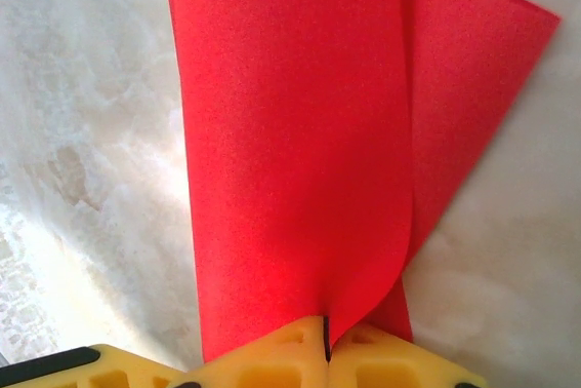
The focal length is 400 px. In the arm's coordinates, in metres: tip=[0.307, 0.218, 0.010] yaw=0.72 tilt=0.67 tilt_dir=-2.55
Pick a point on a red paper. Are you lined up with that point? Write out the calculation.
Red paper: pixel (292, 48)
Spot straight below the gripper: (337, 332)
Error right in the image ≈ -0.006 m
Error up in the image ≈ 0.064 m
Image right, in the arm's axes = (cos(yaw), sin(yaw)) = (cos(0.72), sin(0.72)) = (0.752, 0.659)
Image up, in the arm's axes = (-sin(yaw), cos(yaw)) = (-0.659, 0.752)
Move = error right × image right + error up × image up = -0.006 × (0.752, 0.659) + 0.064 × (-0.659, 0.752) = (-0.047, 0.044) m
Target = tip + move = (0.307, 0.218) + (-0.047, 0.044) = (0.260, 0.262) m
Length of the move = √((-0.047)² + 0.044²) = 0.064 m
Lined up (within 0.02 m)? 0.064 ≥ 0.02, so no
